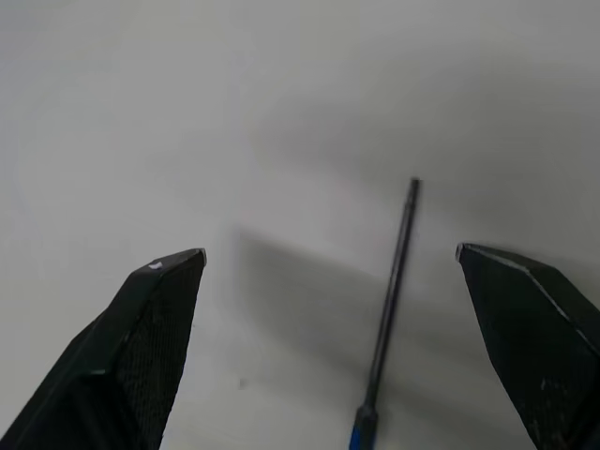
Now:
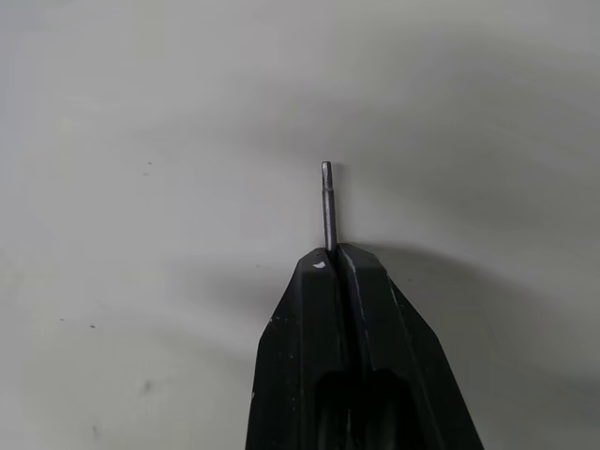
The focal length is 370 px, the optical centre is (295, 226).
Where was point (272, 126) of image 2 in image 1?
[355, 141]
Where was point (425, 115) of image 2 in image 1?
[500, 135]
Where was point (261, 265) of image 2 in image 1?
[340, 268]
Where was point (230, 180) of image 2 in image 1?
[314, 189]
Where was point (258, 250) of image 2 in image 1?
[338, 254]
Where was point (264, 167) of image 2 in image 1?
[347, 178]
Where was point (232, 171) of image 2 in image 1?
[317, 181]
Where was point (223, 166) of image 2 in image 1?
[309, 176]
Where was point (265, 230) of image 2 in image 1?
[346, 235]
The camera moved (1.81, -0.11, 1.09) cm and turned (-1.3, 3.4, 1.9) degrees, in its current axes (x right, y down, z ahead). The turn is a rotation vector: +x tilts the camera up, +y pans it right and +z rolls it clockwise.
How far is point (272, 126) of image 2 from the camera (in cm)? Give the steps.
In image 1: (355, 141)
Lens distortion: small
Corrected for the turn = (355, 141) rotated by (1.3, -3.4, -1.9) degrees = (330, 131)
Shift in x = 330 − 272 = 58 px
Pixels from centre = 330 − 295 = 35 px
Depth = (focal length × move right − pixels from centre × move ahead) / shift = (370 × 1.81 − 35 × 1.09) / 58 = (669.7 − 38.15) / 58 = 631.55 / 58 = 10.9 cm
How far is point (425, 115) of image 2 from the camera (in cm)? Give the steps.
In image 1: (500, 135)
Lens distortion: small
Corrected for the turn = (500, 135) rotated by (1.3, -3.4, -1.9) degrees = (470, 123)
Shift in x = 470 − 425 = 45 px
Pixels from centre = 470 − 295 = 175 px
Depth = (focal length × move right − pixels from centre × move ahead) / shift = (370 × 1.81 − 175 × 1.09) / 45 = (669.7 − 190.75) / 45 = 478.95 / 45 = 10.6 cm
